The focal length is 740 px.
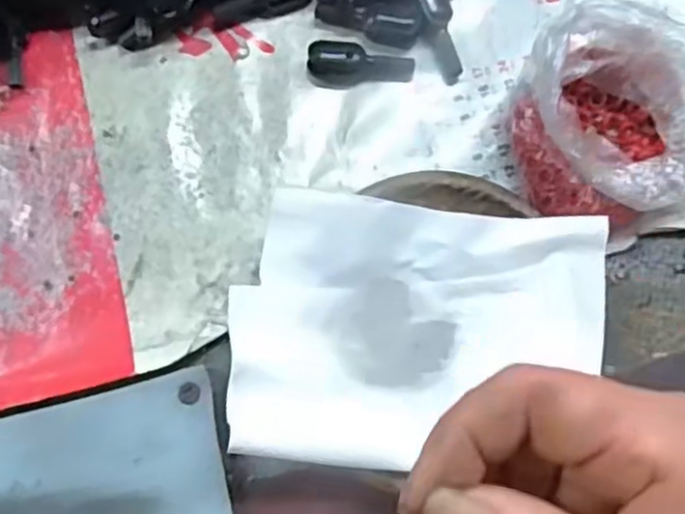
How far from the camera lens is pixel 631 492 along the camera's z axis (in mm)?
177

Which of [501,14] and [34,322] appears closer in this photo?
[34,322]

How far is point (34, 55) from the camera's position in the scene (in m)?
0.30

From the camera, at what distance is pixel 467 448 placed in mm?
186

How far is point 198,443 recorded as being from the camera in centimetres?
26.9

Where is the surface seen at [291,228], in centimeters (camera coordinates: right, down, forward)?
(-1.8, -1.1, 26.7)

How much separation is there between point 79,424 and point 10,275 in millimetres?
64

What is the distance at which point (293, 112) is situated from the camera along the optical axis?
303 millimetres

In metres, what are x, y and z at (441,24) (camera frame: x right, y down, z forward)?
(0.041, -0.097, 0.304)

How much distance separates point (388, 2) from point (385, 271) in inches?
4.55

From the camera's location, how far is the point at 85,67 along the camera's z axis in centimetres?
30.5

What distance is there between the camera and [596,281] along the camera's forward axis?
0.27 metres

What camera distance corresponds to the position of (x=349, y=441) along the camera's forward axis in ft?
0.81

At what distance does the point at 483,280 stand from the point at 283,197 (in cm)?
8.1

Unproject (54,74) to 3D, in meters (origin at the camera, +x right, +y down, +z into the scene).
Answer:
(-0.117, -0.075, 0.302)

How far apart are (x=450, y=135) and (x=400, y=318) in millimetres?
79

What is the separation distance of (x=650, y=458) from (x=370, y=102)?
17.9 cm

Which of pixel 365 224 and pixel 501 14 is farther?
pixel 501 14

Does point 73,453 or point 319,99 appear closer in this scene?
point 73,453

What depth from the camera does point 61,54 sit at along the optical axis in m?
0.30

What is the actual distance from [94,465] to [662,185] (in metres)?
0.23
